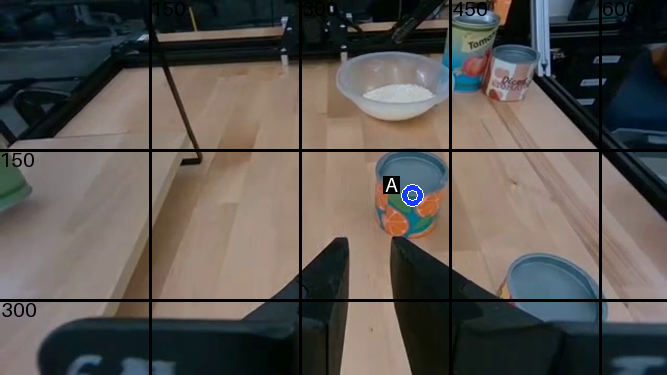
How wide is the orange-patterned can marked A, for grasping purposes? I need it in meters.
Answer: 0.056 meters
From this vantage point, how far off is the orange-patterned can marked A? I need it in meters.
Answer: 0.277 meters
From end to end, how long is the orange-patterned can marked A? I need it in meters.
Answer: 0.082 meters
